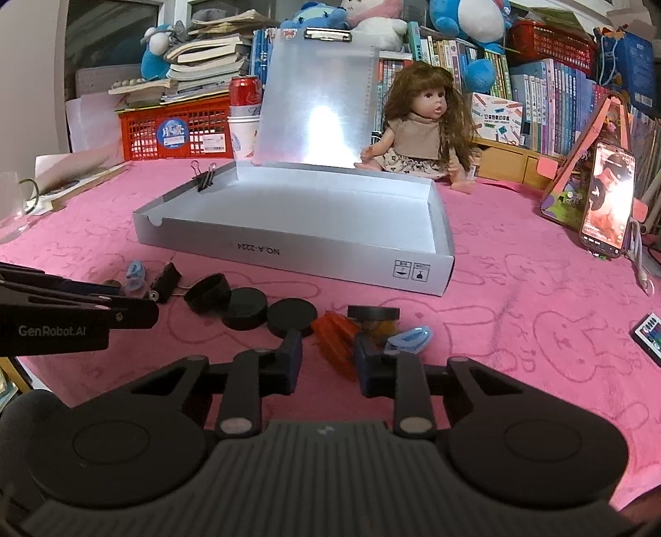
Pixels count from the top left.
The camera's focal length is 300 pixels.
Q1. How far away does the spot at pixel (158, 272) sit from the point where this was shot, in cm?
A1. 24.2

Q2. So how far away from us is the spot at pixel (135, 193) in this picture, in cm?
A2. 43.5

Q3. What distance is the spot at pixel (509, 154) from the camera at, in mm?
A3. 542

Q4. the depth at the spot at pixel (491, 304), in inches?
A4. 8.9

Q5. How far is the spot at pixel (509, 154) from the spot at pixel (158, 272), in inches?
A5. 26.0

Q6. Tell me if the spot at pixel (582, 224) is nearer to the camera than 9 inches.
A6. No

